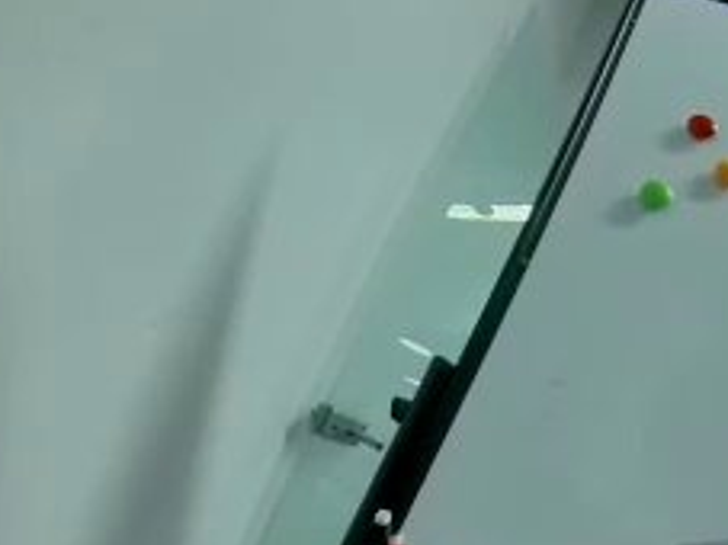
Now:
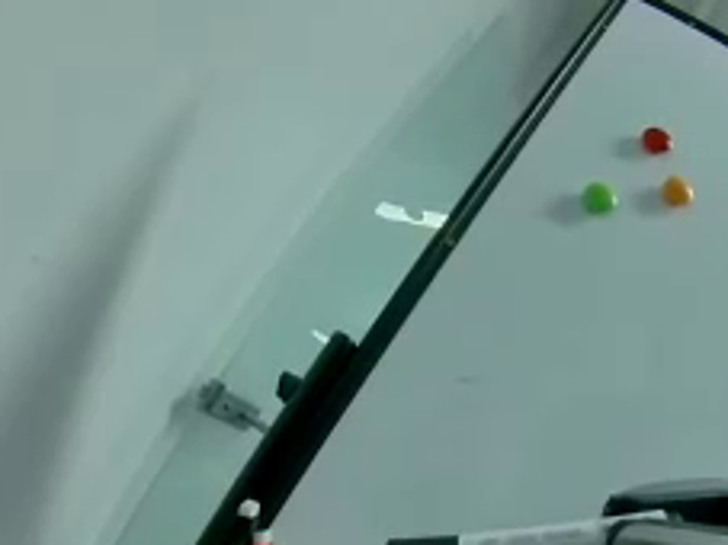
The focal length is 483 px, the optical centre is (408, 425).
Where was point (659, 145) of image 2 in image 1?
[705, 131]
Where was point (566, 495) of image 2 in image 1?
[663, 481]
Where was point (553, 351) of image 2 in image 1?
[631, 347]
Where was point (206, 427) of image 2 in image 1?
[319, 447]
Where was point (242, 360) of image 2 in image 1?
[345, 381]
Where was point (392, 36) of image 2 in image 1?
[434, 54]
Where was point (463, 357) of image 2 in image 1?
[550, 364]
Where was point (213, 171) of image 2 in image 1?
[294, 216]
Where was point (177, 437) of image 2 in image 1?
[294, 459]
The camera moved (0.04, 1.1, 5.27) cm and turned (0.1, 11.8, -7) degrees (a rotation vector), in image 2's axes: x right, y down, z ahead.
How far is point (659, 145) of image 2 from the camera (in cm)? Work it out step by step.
Same point in image 1: (705, 131)
Lens distortion: too large to triangulate
Estimated depth: about 38.9 cm
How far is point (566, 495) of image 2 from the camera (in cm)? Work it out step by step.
Same point in image 1: (663, 481)
Lens distortion: too large to triangulate
Estimated depth: about 34.6 cm
